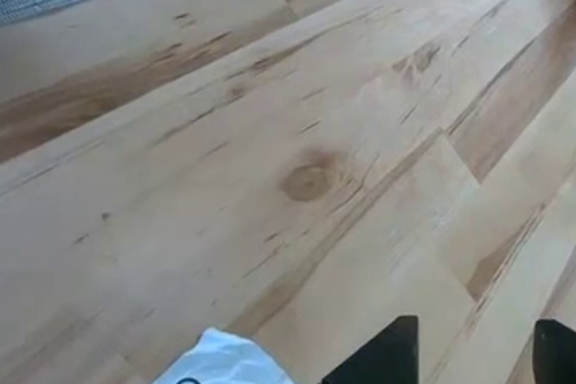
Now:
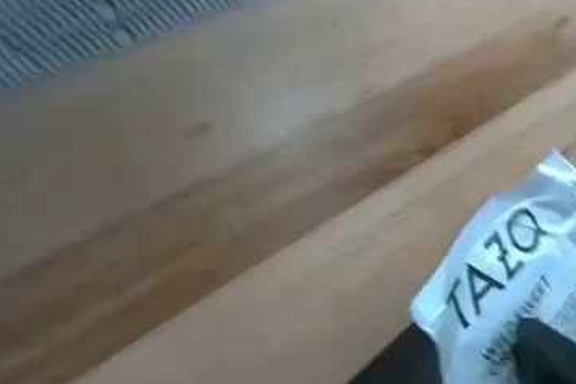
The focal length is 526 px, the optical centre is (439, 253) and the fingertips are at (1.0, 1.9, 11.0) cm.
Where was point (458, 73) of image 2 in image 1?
[93, 78]
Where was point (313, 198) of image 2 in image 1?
[1, 144]
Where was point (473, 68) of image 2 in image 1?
[105, 75]
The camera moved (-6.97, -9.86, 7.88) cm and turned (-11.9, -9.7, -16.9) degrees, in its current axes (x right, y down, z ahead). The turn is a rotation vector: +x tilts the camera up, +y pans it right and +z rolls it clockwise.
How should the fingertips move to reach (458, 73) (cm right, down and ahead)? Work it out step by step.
Same point in image 1: (93, 78)
Lens distortion: small
Without the rotation = (93, 78) rotated by (11.9, 9.7, 16.9) degrees = (259, -118)
Shift in x = 259 - 458 = -199 px
Pixels from centre = 259 - 439 = -180 px
Depth = (focal length × move right - pixels from centre × move ahead) / shift = (526 × (-6.97) - (-180) × 7.88) / (-199) = (-3666.22 - (-1418.4)) / (-199) = -2247.82 / (-199) = 11.3 cm
Right of the camera = (x - centre x) × depth / focal length = (458 - 439) × 11.3 / 526 = 0.4 cm
Down from the camera = (y - centre y) × depth / focal length = (73 - 253) × 11.3 / 526 = -3.9 cm
Offset = (right, down, depth) - fingertips = (0.4, -3.9, 11.3) - (1.0, 1.9, 11.0) = (-0.6, -5.8, 0.3) cm
Between the fingers? no
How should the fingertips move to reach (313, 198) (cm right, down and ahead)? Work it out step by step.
Same point in image 1: (1, 144)
Lens distortion: small
Without the rotation = (1, 144) rotated by (11.9, 9.7, 16.9) degrees = (166, -66)
Shift in y = -66 - 198 = -264 px
Pixels from centre = -66 - 253 = -319 px
Depth = (focal length × move down - pixels from centre × move ahead) / shift = (526 × (-9.86) - (-319) × 7.88) / (-264) = (-5186.36 - (-2513.72)) / (-264) = -2672.64 / (-264) = 10.1 cm
Right of the camera = (x - centre x) × depth / focal length = (313 - 439) × 10.1 / 526 = -2.4 cm
Down from the camera = (y - centre y) × depth / focal length = (198 - 253) × 10.1 / 526 = -1.1 cm
Offset = (right, down, depth) - fingertips = (-2.4, -1.1, 10.1) - (1.0, 1.9, 11.0) = (-3.4, -3.0, -0.9) cm
Between the fingers? no
